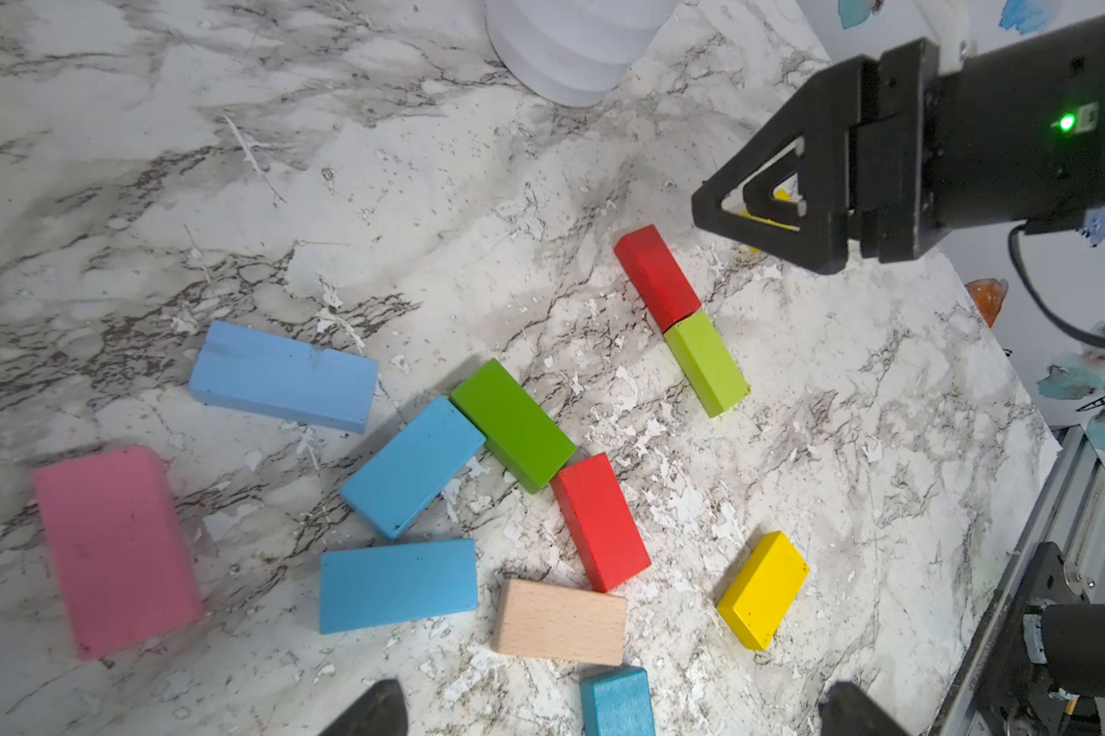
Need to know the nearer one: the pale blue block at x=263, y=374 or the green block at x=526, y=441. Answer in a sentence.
For the pale blue block at x=263, y=374 versus the green block at x=526, y=441, closer to the camera is the pale blue block.
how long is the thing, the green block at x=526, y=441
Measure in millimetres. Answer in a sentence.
Physically, the green block at x=526, y=441 is about 59 mm in length.
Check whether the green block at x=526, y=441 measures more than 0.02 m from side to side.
Yes
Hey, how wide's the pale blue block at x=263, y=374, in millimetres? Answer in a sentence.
Measured across, the pale blue block at x=263, y=374 comes to 30 mm.
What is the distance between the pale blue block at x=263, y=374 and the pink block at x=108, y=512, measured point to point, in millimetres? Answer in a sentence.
distance from the pale blue block at x=263, y=374 to the pink block at x=108, y=512 is roughly 63 mm
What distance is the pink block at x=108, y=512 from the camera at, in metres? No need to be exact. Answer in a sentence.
Looking through the camera, the pink block at x=108, y=512 is about 0.16 m away.
